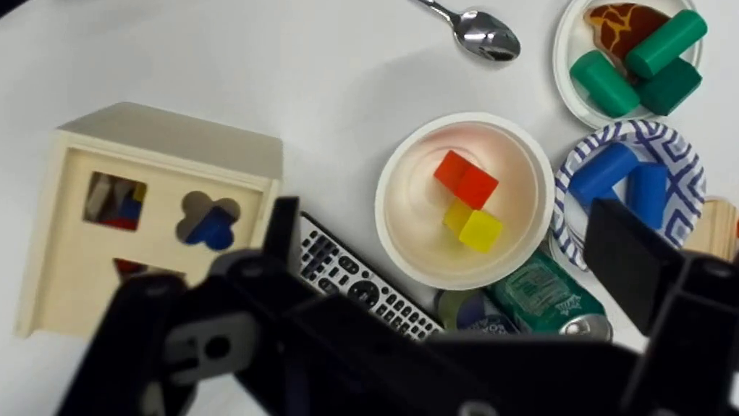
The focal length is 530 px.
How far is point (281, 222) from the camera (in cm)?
13.7
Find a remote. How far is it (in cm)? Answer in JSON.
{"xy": [374, 288], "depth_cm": 49.4}
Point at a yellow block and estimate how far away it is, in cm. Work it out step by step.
Pixel: (480, 230)
Edge pixels: (463, 243), (479, 211)
Apparent span = √((479 − 463)² + (243 − 211)²) = 36 px
Physical span ≈ 2.9 cm
Distance = focal length × physical span ÷ apparent span = 530 × 2.9 ÷ 36 = 42.7 cm
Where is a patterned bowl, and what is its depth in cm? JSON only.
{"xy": [693, 172], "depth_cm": 47.6}
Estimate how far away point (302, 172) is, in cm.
48.3
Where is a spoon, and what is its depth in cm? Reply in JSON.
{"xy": [486, 34], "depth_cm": 45.4}
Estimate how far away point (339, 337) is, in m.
0.087
